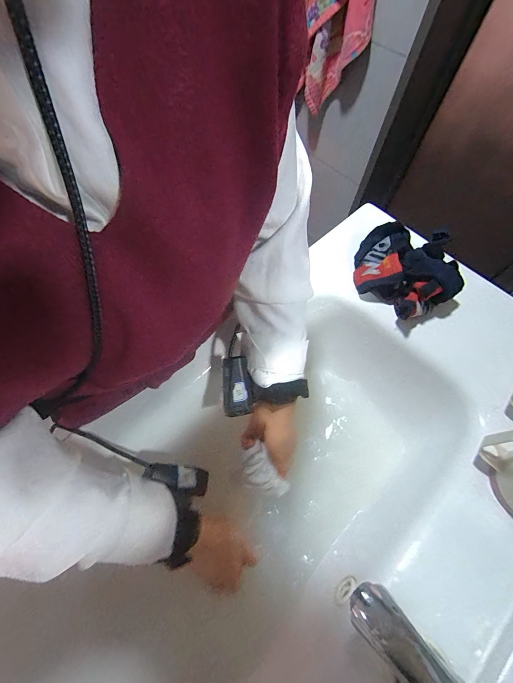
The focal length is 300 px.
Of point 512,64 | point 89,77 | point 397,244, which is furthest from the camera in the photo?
point 512,64

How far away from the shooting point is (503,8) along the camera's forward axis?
0.79 metres

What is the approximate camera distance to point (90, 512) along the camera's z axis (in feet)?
0.75

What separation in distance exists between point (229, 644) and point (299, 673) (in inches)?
3.13

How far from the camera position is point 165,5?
0.14 metres

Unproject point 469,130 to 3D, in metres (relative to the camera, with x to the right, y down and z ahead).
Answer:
(0.709, -0.705, 0.987)

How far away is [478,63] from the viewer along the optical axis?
877 mm

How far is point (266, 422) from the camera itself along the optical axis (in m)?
0.36

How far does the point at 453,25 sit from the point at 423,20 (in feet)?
0.86

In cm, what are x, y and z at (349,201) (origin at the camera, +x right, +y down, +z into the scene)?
(36.1, -54.3, 114.8)

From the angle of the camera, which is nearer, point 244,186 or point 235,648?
point 244,186

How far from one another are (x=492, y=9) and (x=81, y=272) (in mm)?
1305

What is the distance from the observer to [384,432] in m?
0.46

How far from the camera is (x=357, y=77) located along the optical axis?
3.038 feet

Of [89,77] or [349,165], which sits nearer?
[89,77]

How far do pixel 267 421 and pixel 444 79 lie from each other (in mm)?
1255

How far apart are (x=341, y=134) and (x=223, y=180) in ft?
3.72

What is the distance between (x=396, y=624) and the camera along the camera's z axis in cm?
19.7

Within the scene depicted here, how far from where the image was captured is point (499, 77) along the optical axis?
2.779 feet

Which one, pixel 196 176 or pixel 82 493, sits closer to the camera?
pixel 196 176

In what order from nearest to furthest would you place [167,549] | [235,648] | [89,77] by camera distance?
[89,77] < [167,549] < [235,648]

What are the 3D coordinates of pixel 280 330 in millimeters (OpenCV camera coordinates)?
(27, -12, 322)

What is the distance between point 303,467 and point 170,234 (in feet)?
1.32
